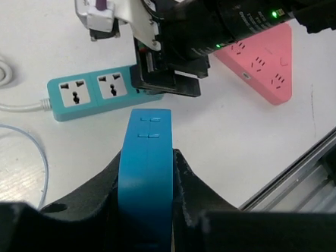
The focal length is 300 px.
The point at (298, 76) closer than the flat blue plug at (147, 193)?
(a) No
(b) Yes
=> (a)
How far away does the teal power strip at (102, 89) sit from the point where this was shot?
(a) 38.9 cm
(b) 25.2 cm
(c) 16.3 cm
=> (a)
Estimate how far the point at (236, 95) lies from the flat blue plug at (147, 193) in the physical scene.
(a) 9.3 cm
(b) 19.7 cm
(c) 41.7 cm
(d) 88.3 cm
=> (c)
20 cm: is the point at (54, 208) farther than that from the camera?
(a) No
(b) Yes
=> (a)
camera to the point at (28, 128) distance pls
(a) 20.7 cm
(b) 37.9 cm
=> (b)
